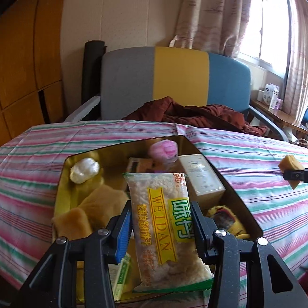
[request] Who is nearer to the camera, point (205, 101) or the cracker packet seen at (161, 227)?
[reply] cracker packet seen at (161, 227)
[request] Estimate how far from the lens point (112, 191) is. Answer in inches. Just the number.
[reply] 8.8
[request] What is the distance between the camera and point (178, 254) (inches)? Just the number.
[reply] 3.1
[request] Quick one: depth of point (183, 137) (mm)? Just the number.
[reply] 337
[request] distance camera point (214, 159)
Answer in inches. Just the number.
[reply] 14.0
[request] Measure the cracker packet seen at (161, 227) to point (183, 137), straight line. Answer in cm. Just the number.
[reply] 26.9
